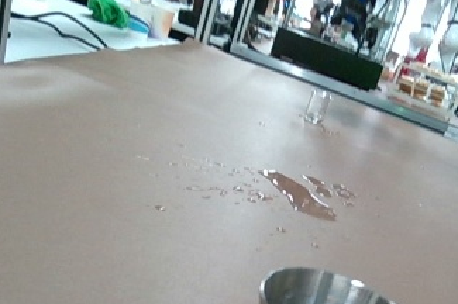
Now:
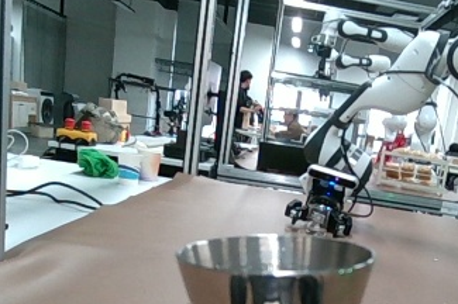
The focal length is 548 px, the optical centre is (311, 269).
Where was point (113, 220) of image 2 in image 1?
[116, 63]
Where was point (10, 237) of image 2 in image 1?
[10, 52]
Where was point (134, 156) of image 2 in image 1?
[146, 9]
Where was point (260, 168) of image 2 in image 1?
[273, 54]
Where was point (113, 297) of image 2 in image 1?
[105, 122]
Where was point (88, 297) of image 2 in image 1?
[81, 116]
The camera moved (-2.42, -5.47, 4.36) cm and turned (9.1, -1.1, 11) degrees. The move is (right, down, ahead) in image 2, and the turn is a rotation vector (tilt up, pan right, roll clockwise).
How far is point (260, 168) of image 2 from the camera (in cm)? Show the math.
Same point in image 1: (273, 54)
Lens distortion: small
Corrected for the turn = (273, 54) rotated by (-9.1, 1.1, -11) degrees = (255, 159)
Shift in y = 159 - 168 = -9 px, too small to triangulate
Estimated depth: about 238.7 cm
